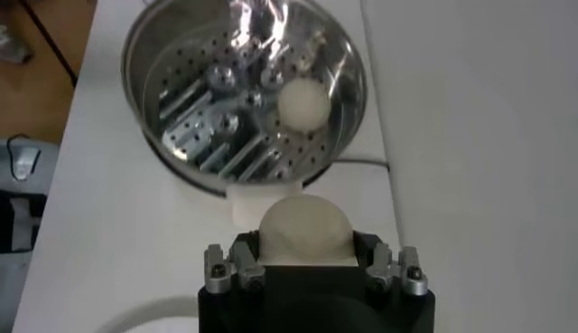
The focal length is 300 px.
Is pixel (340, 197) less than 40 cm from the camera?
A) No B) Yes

A) No

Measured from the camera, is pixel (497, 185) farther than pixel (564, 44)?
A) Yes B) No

A) Yes

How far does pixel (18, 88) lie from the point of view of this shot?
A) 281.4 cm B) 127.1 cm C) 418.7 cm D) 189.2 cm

B) 127.1 cm

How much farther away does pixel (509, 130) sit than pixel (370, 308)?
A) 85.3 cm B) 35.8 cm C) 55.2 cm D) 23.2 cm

D) 23.2 cm

